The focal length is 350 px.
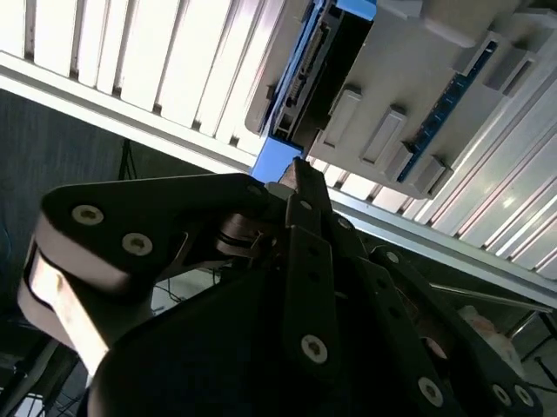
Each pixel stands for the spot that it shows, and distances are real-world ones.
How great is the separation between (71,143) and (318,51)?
4.201ft

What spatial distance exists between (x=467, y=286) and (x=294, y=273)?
1.526 metres

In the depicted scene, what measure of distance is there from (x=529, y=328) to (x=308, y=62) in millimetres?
1774

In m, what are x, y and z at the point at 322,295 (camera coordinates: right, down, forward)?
(0.010, 0.021, 0.079)

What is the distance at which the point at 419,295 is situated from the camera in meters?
0.105

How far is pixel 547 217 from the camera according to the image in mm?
373

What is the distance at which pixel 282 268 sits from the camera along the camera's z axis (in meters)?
0.087

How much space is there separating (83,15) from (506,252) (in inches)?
19.42

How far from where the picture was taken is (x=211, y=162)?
1.125 ft

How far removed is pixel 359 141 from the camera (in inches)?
12.87

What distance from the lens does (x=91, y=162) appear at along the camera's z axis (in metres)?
1.228

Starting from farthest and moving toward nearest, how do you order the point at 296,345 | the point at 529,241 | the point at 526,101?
1. the point at 529,241
2. the point at 526,101
3. the point at 296,345

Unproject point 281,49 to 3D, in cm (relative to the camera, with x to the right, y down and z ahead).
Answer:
(0.3, -13.0, 28.5)

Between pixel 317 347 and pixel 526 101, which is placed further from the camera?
pixel 526 101

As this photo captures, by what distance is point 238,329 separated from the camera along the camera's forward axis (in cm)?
6.9

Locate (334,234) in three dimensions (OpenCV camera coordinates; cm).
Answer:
(1.9, 1.0, 11.4)

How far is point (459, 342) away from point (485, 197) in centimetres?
32.4

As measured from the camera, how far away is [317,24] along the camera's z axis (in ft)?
0.498

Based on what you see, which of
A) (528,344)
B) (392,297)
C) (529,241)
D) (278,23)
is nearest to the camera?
(392,297)

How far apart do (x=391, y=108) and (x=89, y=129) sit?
44.90 inches

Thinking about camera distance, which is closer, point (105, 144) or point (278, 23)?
point (278, 23)

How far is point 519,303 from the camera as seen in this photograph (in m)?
1.322

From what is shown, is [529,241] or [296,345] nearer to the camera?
[296,345]
